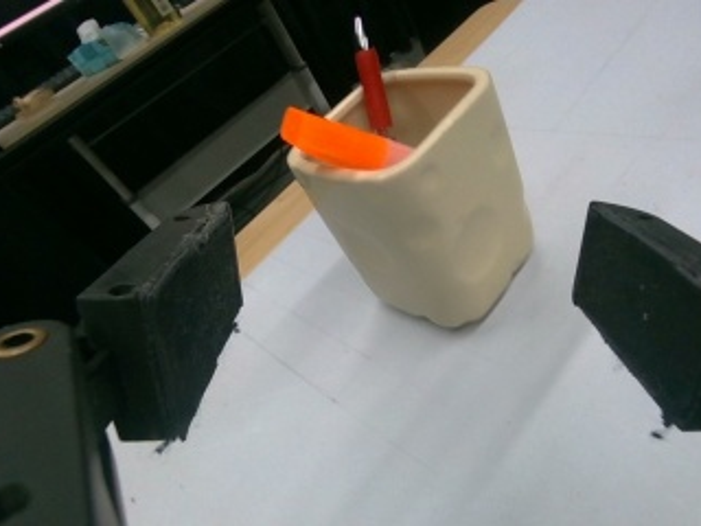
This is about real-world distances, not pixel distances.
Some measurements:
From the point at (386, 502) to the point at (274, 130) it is 1712 millimeters.
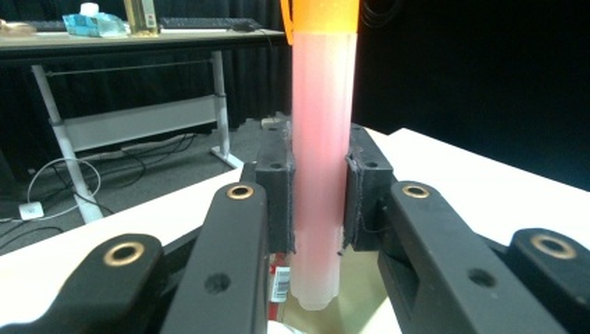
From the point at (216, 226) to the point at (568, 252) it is 72 millimeters.
